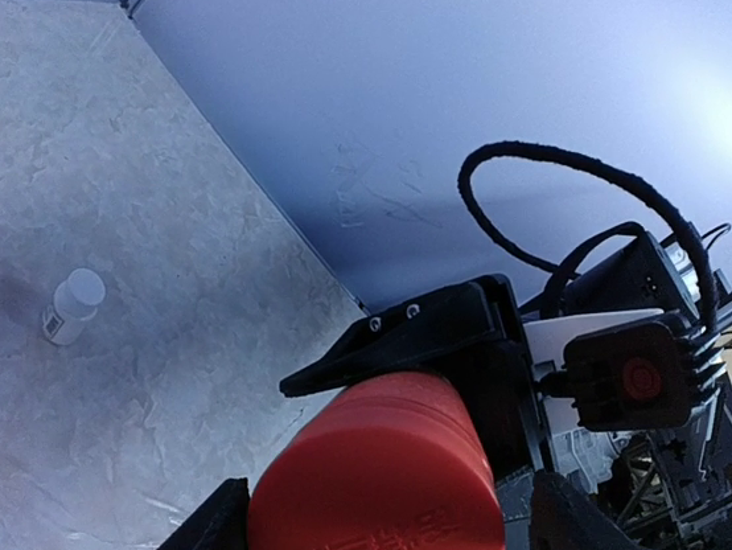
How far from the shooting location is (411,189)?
2.234ft

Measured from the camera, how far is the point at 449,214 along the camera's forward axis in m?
0.683

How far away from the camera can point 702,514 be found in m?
2.402

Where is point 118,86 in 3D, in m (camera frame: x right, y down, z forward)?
(-0.308, -0.230, 0.490)

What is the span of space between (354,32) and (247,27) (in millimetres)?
171

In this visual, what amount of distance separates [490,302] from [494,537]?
0.124m

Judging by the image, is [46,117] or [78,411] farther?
[46,117]

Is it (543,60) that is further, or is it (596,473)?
(596,473)

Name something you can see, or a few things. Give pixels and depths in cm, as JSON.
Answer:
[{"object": "cap", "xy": [379, 492], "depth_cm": 7.7}, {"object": "small white bottle", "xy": [73, 306], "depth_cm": 26.6}]

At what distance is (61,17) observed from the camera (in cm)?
44.8

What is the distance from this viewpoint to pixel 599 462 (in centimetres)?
83.8

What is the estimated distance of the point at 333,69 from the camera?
2.079 ft

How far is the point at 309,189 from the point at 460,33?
32.6cm

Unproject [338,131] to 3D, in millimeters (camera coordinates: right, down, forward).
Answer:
(-41, -212, 670)

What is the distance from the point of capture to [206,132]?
23.67 inches

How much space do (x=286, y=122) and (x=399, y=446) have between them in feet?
2.201

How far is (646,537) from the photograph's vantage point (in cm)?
284.3

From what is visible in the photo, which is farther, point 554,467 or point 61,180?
point 61,180
